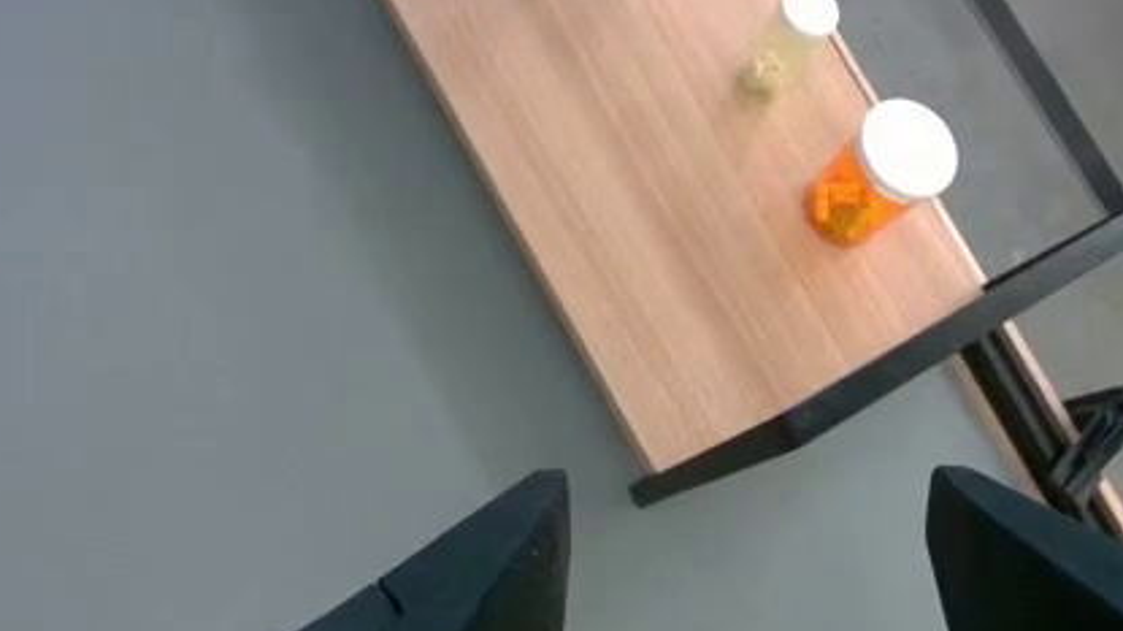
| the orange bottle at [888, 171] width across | 4 centimeters |
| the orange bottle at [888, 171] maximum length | 7 centimeters |
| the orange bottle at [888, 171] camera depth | 36 centimeters |
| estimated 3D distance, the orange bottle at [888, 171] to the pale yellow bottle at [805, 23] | 7 centimeters |
